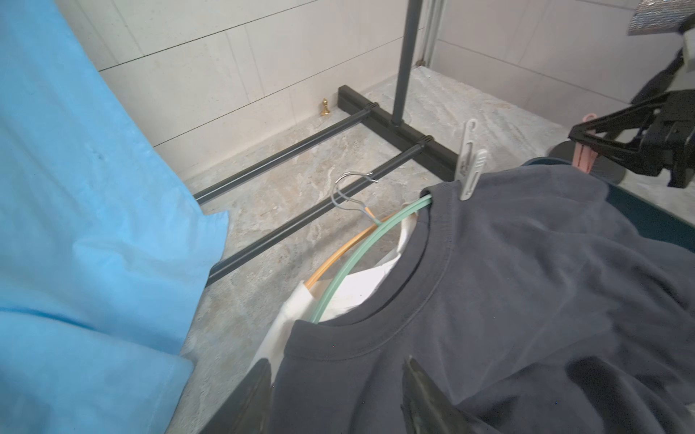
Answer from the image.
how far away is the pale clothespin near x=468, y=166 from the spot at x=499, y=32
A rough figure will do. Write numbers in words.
Fifty-six centimetres
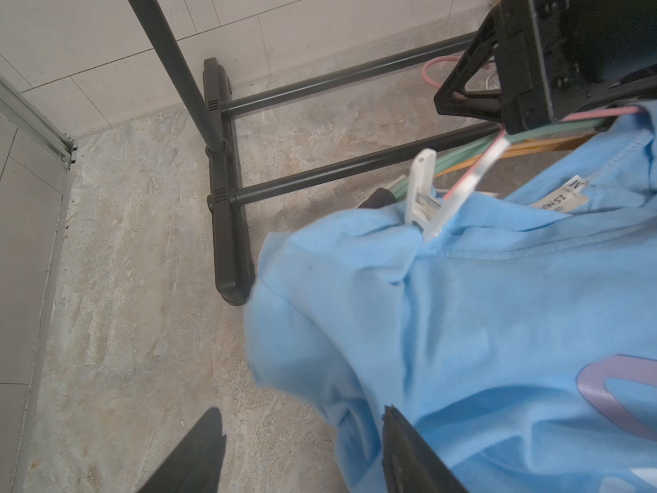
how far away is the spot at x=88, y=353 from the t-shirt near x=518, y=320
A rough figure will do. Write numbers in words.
Forty centimetres
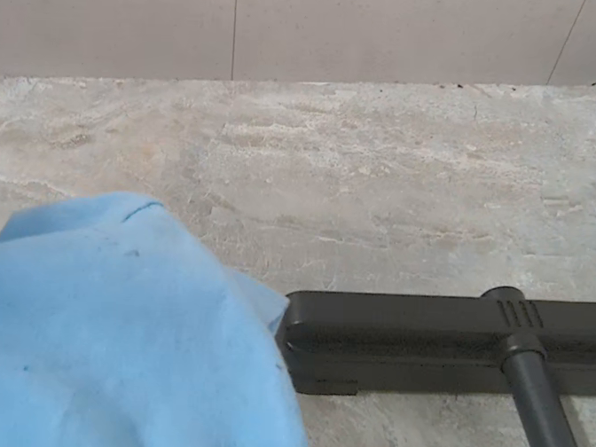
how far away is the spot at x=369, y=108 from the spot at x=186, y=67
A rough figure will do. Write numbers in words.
Eighteen centimetres
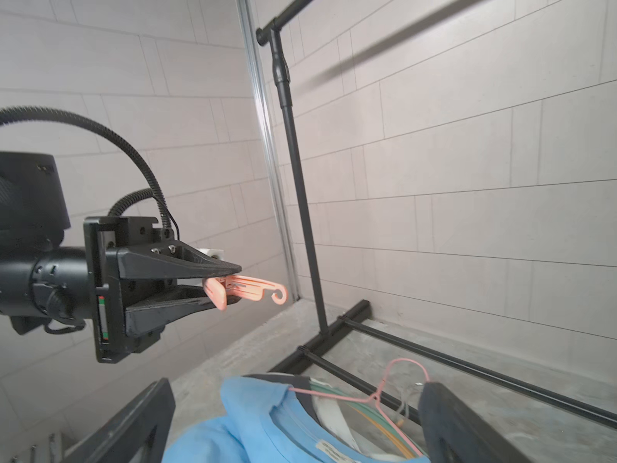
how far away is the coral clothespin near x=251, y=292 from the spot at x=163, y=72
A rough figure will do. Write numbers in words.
Seventy-two centimetres
